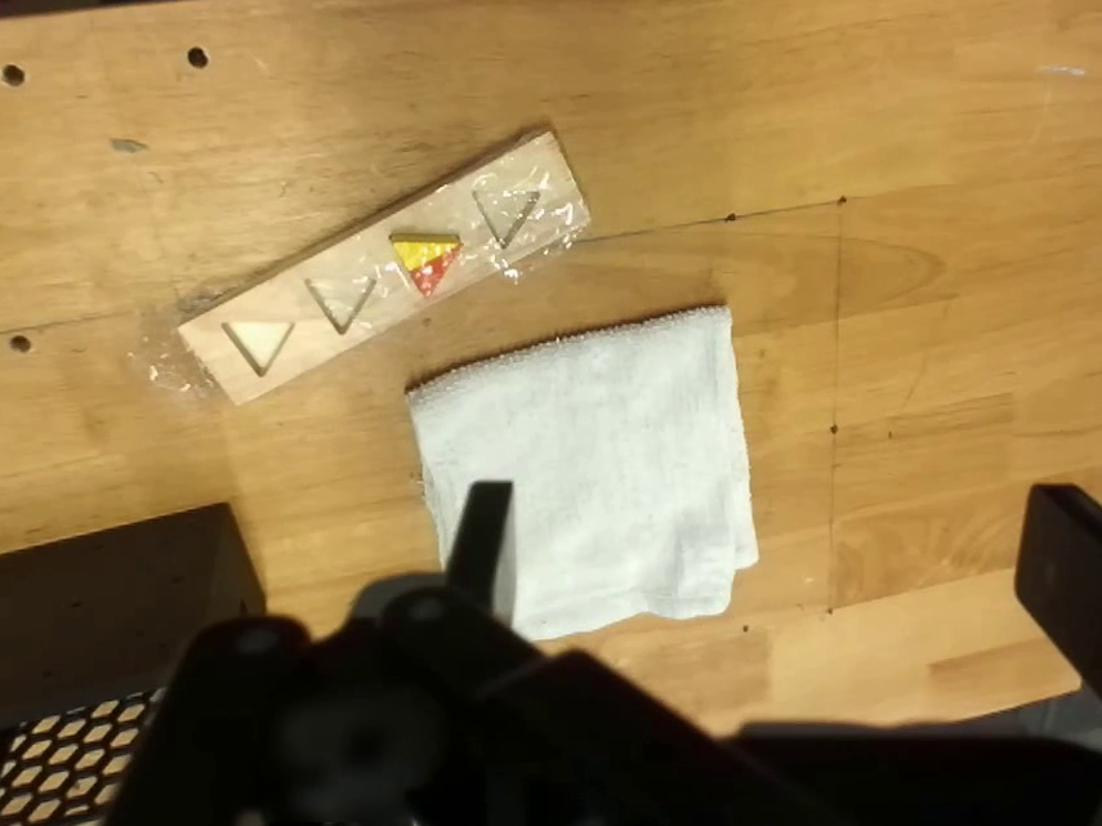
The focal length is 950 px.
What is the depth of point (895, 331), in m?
0.600
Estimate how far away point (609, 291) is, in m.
0.543
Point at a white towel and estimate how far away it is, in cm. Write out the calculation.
Position in the image: (597, 416)
Opposite edges: (428, 502), (746, 455)
Size in the image = sqrt((746 - 428)^2 + (502 - 455)^2) = 321 px
Physical size: about 20.1 cm
Depth = focal length * physical size / size in the image = 950 * 20.1 / 321 = 59.5 cm
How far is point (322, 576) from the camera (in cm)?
57.9
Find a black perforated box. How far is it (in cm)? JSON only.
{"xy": [81, 610], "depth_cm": 47.0}
